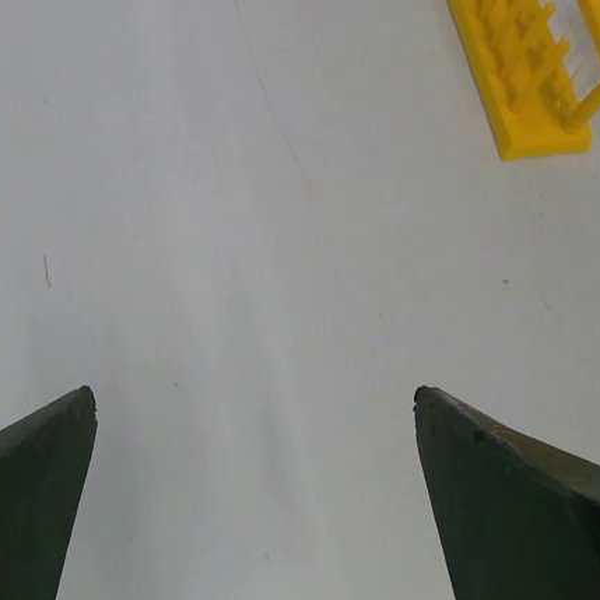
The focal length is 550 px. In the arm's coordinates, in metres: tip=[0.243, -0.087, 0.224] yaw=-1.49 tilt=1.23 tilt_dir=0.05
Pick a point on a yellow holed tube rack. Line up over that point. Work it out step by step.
Yellow holed tube rack: at (537, 115)
Going straight down, the gripper lands at: (233, 479)
Offset right in the picture: about 0.244 m
Offset up in the picture: about 0.286 m
Picture right, in the arm's axes = (cos(yaw), sin(yaw)) = (cos(-1.49), sin(-1.49)) = (0.081, -0.997)
Picture up, in the arm's axes = (-sin(yaw), cos(yaw)) = (0.997, 0.081)
Move = offset right * picture right + offset up * picture up = 0.244 * (0.081, -0.997) + 0.286 * (0.997, 0.081) = (0.305, -0.220) m
New position = tip + move = (0.243, -0.087) + (0.305, -0.220) = (0.548, -0.307) m
Length of the move = sqrt(0.305^2 + (-0.220)^2) = 0.376 m
Lined up to begin with (within 0.02 m)? 0.376 >= 0.02, so no
